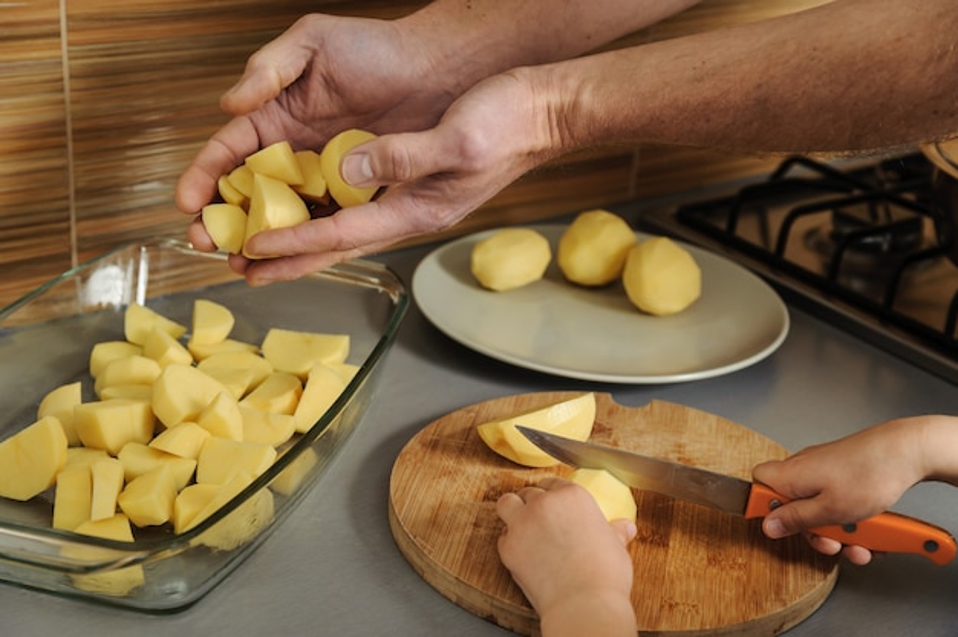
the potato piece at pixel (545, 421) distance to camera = 858 millimeters.
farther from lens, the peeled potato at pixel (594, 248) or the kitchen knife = The peeled potato.
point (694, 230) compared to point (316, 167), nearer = Point (316, 167).
